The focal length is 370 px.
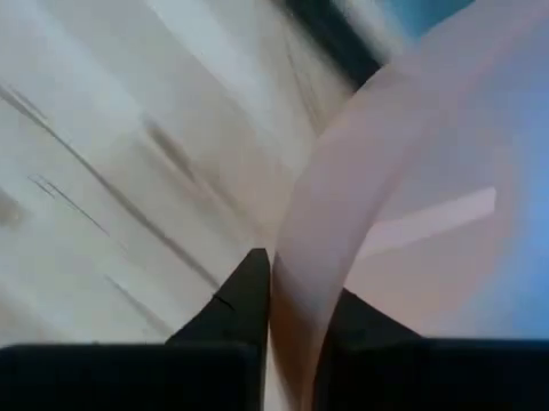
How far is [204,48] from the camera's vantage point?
229mm

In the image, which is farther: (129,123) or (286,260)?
(129,123)

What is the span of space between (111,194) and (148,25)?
0.107m

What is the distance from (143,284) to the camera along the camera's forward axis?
0.780 ft

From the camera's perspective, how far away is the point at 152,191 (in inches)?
9.16

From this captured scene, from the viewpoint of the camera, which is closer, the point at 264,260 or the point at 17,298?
the point at 264,260

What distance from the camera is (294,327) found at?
0.081 m

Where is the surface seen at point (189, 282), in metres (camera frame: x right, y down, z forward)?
(-0.057, 0.051, 0.244)

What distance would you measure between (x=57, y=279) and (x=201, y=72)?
0.529 feet

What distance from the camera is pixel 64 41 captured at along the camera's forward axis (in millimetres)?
212

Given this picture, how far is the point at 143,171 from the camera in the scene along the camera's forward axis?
0.230 m

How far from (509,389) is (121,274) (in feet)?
0.764

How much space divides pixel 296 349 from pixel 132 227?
18.1 centimetres

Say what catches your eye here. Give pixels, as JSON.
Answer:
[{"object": "pale pink bowl", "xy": [410, 217]}]

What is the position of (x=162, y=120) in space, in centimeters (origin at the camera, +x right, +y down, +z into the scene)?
(-7.1, -5.4, 22.9)

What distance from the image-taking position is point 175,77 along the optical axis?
0.747 ft

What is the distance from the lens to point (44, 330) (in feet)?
0.747
